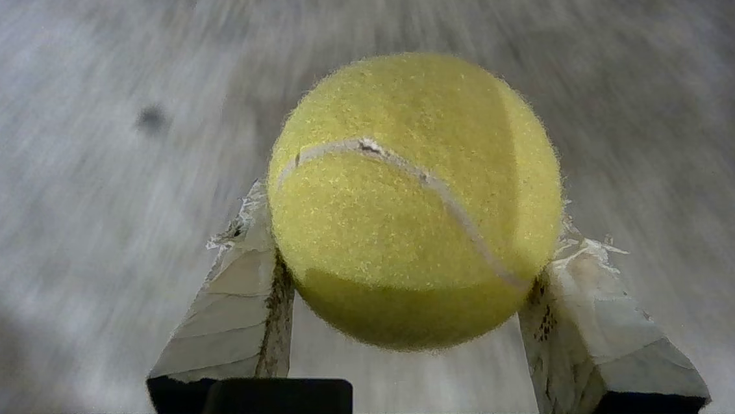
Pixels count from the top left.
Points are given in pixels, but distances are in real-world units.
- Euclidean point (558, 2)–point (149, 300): 25.5 cm.
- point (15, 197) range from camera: 24.0 cm.
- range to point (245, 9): 16.3 cm.
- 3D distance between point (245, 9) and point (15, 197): 18.9 cm.
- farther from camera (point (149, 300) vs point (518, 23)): Point (149, 300).
